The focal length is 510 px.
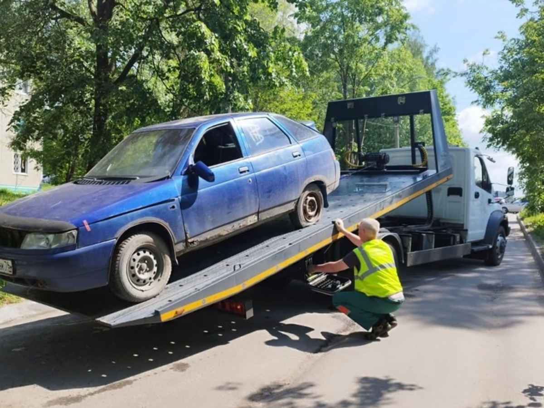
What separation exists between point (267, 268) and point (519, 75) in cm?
1783

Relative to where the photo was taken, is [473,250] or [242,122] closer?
[242,122]

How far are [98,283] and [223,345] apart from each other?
180cm

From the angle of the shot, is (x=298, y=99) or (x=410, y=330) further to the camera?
(x=298, y=99)

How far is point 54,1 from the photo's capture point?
41.9 feet

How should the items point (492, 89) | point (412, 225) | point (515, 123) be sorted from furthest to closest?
point (492, 89), point (515, 123), point (412, 225)

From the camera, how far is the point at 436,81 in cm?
4306

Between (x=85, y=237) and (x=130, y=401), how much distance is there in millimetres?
1413

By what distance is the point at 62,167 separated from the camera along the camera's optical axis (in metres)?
16.8

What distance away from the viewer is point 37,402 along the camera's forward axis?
4152 millimetres

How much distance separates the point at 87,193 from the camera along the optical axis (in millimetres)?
4848

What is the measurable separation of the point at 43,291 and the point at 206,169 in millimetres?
2017

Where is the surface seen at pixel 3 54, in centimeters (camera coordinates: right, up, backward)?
(-664, 371, -1253)

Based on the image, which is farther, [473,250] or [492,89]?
[492,89]

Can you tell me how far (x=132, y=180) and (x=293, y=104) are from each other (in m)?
18.4

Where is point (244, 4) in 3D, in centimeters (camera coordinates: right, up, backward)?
(-65, 476, -1205)

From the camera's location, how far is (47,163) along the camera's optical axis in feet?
60.2

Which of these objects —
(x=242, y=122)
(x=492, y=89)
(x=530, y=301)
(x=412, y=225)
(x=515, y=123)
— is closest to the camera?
(x=242, y=122)

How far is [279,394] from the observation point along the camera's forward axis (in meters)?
4.35

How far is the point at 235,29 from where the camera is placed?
38.1ft

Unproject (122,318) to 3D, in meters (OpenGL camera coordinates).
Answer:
(-1.29, -0.99, -4.37)

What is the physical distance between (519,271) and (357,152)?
4498 mm

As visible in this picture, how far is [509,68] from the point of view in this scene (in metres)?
21.1
